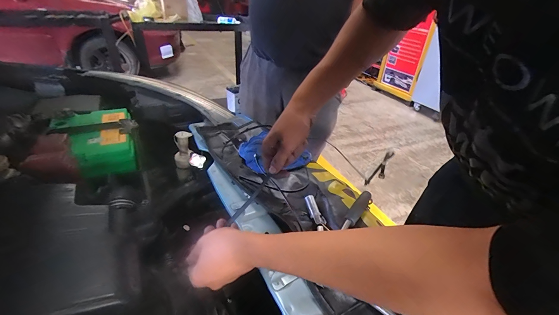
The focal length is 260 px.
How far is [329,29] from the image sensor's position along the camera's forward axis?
100.9 centimetres

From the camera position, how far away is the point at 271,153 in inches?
17.28

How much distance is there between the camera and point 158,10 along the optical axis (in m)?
1.858

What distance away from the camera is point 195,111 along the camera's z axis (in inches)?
34.98

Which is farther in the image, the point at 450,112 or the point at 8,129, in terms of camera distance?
the point at 8,129

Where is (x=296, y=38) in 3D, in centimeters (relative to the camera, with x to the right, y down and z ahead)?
(6.6, -46.3, 101.4)

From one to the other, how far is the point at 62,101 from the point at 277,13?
0.750m

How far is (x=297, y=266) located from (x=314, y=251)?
0.025 meters

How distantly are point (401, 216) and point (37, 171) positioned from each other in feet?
5.676

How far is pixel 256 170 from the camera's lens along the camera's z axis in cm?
63.8

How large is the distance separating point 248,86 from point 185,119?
47.4cm

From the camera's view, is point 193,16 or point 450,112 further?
point 193,16

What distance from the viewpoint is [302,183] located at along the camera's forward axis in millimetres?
586

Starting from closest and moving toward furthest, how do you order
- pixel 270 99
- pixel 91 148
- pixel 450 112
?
pixel 450 112 → pixel 91 148 → pixel 270 99

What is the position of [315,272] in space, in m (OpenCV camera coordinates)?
(0.036, 0.117, 0.264)

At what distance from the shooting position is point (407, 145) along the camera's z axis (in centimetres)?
230.0

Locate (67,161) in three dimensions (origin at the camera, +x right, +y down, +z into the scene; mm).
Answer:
(-399, 8, 489)

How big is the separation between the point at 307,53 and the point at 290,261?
94.0 centimetres

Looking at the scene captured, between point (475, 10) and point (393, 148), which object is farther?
point (393, 148)

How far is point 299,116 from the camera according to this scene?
0.406 m

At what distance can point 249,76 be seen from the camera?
1250mm

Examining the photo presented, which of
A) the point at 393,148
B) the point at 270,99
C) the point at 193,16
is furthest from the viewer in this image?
the point at 393,148

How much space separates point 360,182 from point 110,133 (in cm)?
158.5
